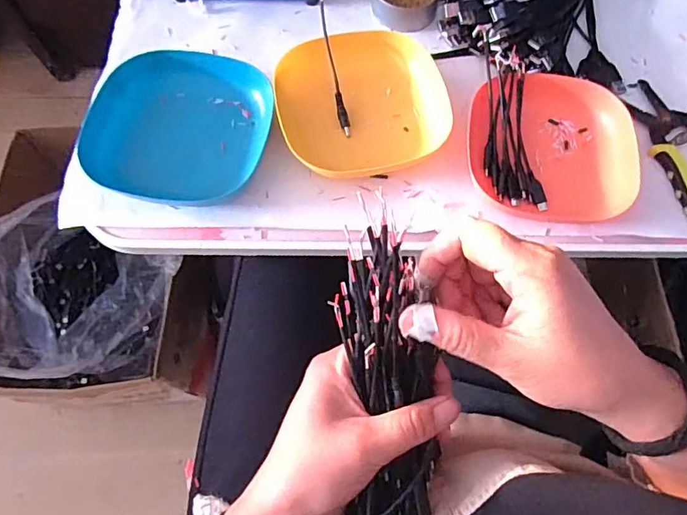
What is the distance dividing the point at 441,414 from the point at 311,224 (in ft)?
0.621

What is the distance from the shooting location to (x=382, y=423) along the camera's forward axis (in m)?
0.270

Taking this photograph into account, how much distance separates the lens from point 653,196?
1.327ft

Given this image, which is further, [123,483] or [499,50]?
[123,483]

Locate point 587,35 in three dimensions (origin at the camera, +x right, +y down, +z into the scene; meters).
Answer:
(0.240, -0.218, 0.471)

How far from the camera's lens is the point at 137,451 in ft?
2.808

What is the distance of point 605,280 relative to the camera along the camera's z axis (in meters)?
0.636

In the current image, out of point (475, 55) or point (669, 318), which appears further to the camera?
point (669, 318)

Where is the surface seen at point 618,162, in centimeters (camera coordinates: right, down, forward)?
(22.8, -7.8, 39.7)

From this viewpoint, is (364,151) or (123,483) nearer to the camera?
(364,151)

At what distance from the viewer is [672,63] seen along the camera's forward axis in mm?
458

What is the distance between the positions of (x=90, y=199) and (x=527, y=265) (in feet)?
1.121

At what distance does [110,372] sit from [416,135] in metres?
0.530

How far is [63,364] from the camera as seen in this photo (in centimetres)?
56.5

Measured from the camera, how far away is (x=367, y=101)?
445 mm

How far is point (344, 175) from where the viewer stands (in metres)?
0.419

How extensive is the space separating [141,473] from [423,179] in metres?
0.713

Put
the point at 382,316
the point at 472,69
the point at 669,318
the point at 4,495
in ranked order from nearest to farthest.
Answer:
the point at 382,316
the point at 472,69
the point at 669,318
the point at 4,495

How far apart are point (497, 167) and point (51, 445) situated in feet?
2.708

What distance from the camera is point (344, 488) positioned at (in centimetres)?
26.2

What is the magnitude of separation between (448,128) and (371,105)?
0.072m

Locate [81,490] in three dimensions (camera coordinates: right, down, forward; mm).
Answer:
(-409, 368, 849)

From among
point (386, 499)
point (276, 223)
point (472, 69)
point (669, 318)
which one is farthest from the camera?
point (669, 318)
